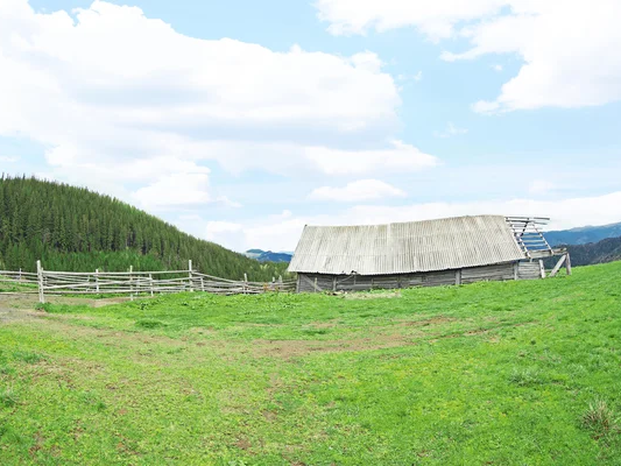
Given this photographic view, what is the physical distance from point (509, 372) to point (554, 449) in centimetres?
335

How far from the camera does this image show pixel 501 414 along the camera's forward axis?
1144 centimetres

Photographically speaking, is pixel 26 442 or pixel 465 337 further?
pixel 465 337

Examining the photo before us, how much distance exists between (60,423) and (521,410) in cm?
1038

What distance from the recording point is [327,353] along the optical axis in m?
17.7

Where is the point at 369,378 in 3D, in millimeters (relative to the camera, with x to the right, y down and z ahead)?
(1772, 4344, 14504)

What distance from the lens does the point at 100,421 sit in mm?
10642

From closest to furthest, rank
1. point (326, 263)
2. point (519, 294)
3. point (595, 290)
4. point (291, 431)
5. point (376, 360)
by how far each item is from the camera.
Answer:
point (291, 431), point (376, 360), point (595, 290), point (519, 294), point (326, 263)

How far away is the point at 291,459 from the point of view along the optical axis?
1026 cm

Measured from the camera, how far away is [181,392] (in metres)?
12.8

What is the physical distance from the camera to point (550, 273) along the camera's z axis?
3913 cm

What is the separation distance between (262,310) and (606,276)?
62.9ft

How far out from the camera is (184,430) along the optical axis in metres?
10.8

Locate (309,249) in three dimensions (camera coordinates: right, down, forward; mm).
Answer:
(-129, 1658, 46924)

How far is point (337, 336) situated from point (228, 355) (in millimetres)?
5367

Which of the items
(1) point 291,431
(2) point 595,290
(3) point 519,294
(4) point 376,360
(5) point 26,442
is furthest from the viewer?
(3) point 519,294

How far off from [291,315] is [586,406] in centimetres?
1756

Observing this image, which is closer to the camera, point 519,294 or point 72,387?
point 72,387

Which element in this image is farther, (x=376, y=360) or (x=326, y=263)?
(x=326, y=263)

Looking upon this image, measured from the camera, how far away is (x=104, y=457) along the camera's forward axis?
950cm

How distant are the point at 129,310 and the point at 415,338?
17870 mm

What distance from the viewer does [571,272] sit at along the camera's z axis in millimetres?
36004

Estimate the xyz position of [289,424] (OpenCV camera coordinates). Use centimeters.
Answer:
(-51, 467, 1175)
